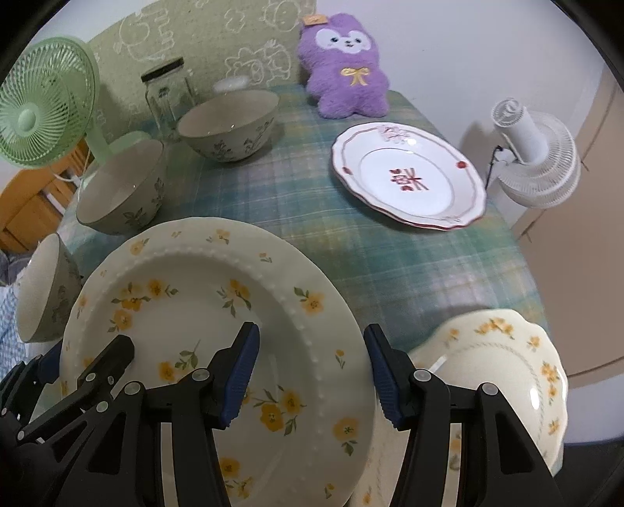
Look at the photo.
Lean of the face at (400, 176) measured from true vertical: 89 degrees
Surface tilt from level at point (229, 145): 73 degrees
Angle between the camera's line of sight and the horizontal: 59 degrees
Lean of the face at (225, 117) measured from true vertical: 38 degrees
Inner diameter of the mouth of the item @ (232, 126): 11 cm
